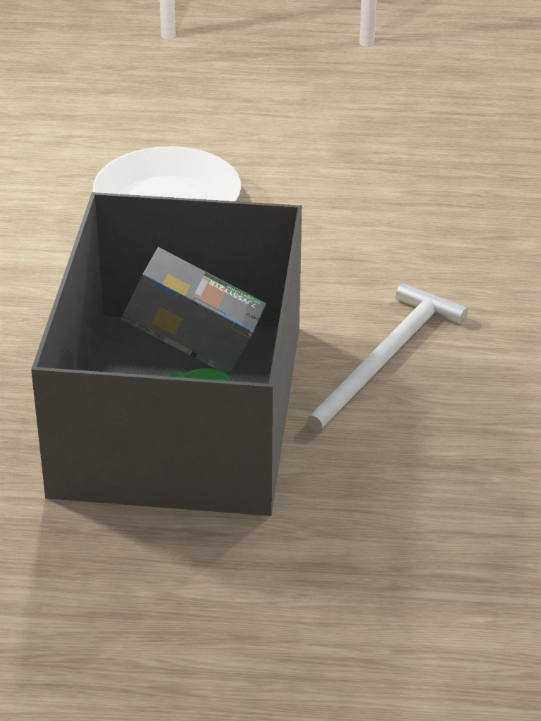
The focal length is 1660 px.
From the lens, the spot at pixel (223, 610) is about 2.04 m away.
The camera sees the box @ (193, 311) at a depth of 2.21 m.
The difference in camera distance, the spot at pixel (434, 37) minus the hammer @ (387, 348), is 0.78 m.
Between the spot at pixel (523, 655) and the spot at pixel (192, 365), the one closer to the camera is the spot at pixel (523, 655).
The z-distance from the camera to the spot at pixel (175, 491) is 2.16 m.
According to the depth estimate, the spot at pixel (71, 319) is 2.25 m from the camera.
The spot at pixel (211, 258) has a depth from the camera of 2.41 m.
